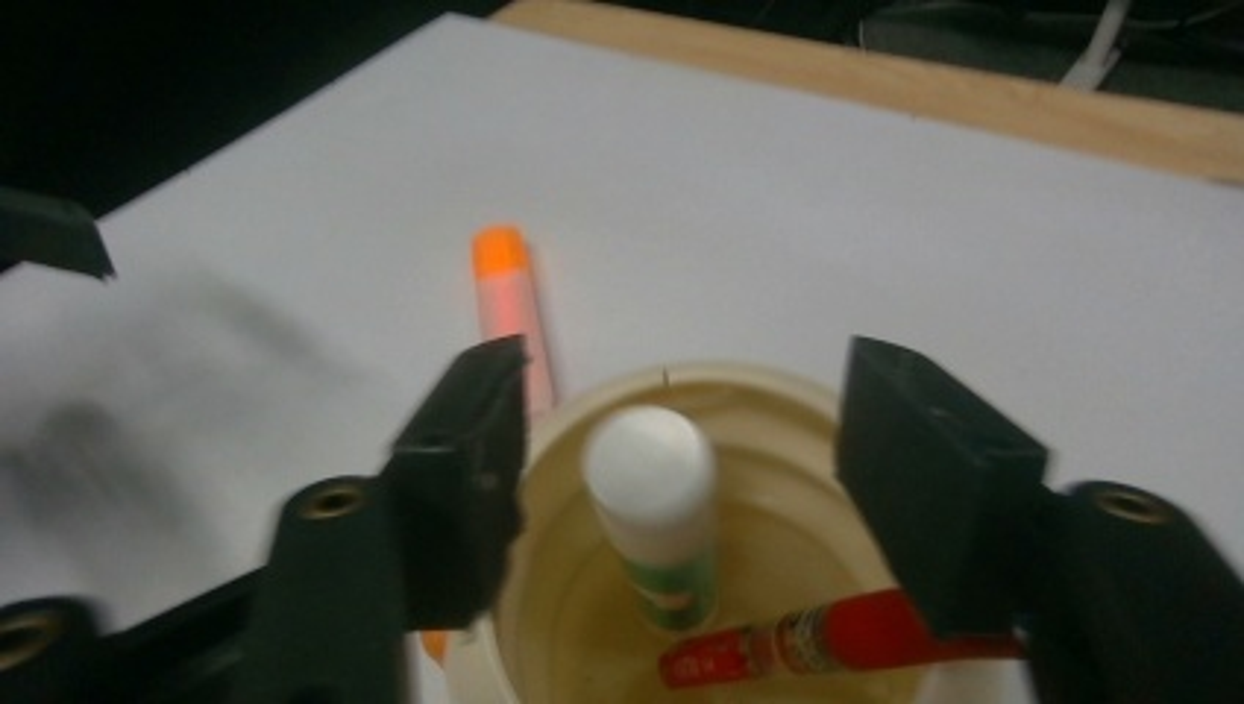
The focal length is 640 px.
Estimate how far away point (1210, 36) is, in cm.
141.4
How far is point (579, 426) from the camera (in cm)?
13.8
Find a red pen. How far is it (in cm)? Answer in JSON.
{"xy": [858, 635], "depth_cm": 10.1}
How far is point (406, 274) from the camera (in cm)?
33.0
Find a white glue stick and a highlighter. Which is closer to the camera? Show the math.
White glue stick: pixel (649, 462), depth ≈ 12.6 cm
Highlighter: pixel (500, 247), depth ≈ 30.7 cm
Compare the depths: 12.6 < 30.7
Answer: white glue stick
